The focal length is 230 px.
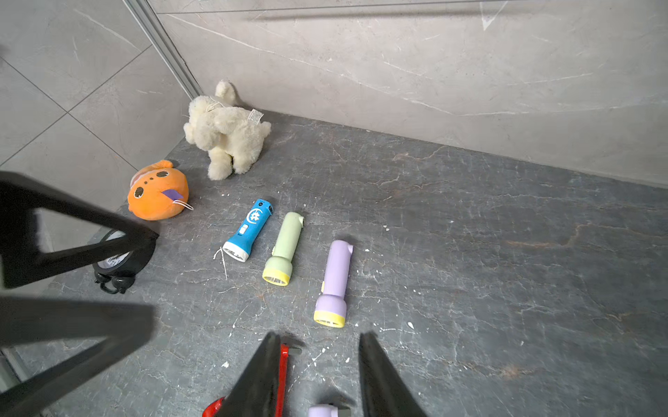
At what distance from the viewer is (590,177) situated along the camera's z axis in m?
0.384

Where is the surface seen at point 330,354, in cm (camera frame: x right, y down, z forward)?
(1.3, 19.7, 33.9)

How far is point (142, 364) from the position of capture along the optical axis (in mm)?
387

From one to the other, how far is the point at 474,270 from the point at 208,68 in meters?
0.768

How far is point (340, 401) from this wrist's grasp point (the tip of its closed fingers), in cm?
28.7

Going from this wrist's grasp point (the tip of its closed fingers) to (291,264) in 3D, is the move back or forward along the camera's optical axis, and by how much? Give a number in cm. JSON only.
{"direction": "forward", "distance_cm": 29.9}

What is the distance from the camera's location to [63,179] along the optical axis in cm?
55.3

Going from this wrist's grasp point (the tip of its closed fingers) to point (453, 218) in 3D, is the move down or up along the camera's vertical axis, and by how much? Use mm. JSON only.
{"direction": "up", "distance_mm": 36}

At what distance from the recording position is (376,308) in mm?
356

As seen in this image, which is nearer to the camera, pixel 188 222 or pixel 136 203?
pixel 136 203

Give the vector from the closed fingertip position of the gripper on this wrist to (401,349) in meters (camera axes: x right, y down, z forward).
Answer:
(0.110, 0.131, 0.229)

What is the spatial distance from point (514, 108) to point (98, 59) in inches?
34.25

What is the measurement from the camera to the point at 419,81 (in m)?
0.415

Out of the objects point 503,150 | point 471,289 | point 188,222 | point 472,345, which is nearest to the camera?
point 472,345

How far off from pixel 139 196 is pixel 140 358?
27.2cm

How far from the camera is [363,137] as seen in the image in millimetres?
534

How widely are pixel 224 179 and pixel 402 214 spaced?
0.410 m

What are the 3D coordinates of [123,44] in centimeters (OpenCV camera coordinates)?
(-49.0, -38.0, 57.8)

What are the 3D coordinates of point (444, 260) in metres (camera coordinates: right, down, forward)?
(0.193, 0.076, 0.369)

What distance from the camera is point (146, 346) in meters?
0.401

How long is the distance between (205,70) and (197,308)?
59.7cm

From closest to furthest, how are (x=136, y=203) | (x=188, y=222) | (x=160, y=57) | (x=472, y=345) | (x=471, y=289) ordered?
(x=472, y=345), (x=471, y=289), (x=136, y=203), (x=188, y=222), (x=160, y=57)

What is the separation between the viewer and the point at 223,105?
1.872 feet

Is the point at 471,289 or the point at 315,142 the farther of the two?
the point at 315,142

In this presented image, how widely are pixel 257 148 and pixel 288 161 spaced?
0.076m

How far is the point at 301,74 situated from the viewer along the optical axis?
52.3 cm

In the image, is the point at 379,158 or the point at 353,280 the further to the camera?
the point at 379,158
